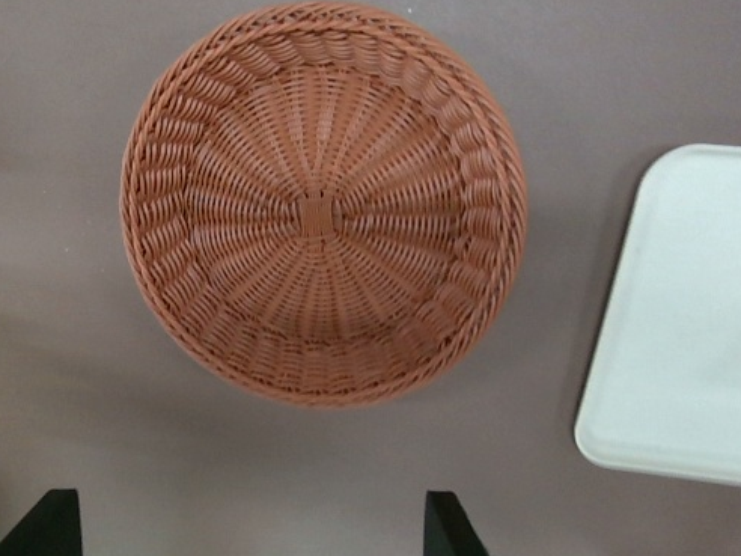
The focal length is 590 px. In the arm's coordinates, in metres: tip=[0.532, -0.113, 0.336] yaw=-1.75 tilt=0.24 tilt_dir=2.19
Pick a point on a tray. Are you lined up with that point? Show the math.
Tray: pixel (704, 320)
Spot straight below the gripper: (350, 244)
Gap right in the image ≈ 0.275 m
Gap up in the image ≈ -0.055 m
Image right, in the arm's axes = (cos(yaw), sin(yaw)) = (cos(-1.75), sin(-1.75)) = (-0.178, -0.984)
Image up, in the arm's axes = (-sin(yaw), cos(yaw)) = (0.984, -0.178)
Move = gap right × image right + gap up × image up = 0.275 × (-0.178, -0.984) + (-0.055) × (0.984, -0.178) = (-0.103, -0.261) m
Goal = tip + move = (0.532, -0.113) + (-0.103, -0.261) = (0.429, -0.374) m
Length of the move = √((-0.103)² + (-0.261)²) = 0.281 m
Lined up (within 0.02 m)? 0.281 ≥ 0.02, so no
